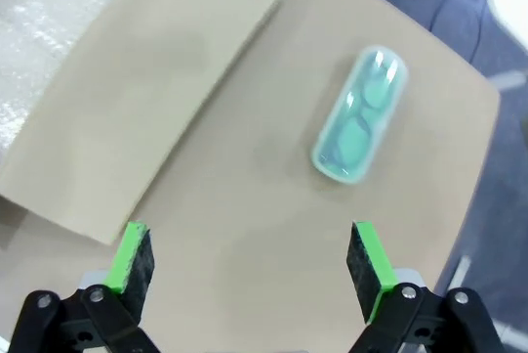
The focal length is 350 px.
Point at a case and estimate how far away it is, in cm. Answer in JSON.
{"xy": [361, 115], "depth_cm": 37.6}
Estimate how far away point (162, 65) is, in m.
0.290
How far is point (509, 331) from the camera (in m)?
0.910
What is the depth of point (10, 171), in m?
0.221
